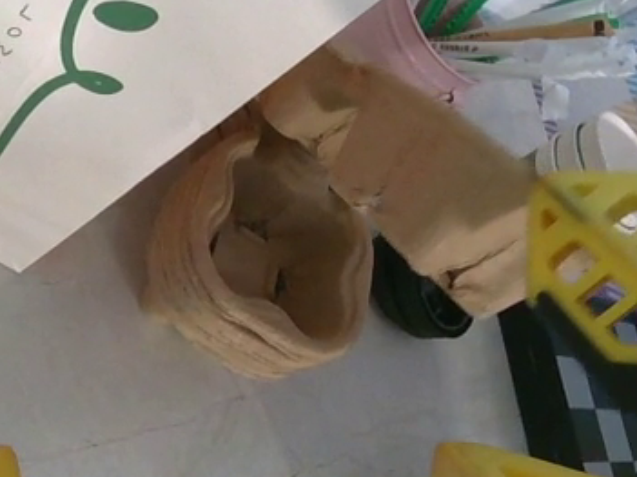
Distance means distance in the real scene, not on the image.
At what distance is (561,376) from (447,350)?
94 millimetres

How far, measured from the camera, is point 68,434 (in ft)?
1.051

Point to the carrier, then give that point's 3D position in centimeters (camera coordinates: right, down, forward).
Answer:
(256, 256), at (-3.4, 1.0, 38.6)

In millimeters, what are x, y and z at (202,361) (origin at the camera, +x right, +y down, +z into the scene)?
(-64, 68, 390)

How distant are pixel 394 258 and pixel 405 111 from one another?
25.1 cm

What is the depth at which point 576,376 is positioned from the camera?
594mm

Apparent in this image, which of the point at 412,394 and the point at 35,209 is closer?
the point at 35,209

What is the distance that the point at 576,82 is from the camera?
902 mm

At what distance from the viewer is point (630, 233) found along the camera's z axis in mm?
194

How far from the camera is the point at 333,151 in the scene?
275 millimetres

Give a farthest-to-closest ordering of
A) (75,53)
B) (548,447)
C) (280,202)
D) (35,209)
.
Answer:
(548,447) → (280,202) → (35,209) → (75,53)

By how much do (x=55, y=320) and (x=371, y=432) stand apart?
0.732ft

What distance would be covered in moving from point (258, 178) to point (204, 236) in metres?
0.066

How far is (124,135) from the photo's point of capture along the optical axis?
23.2cm

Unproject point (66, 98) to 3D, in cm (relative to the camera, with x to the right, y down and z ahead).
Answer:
(-8.1, -4.5, 22.0)

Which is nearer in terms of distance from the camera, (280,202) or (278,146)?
(278,146)

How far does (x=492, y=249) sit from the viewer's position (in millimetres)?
237

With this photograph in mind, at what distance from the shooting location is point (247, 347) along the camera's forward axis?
0.337 m
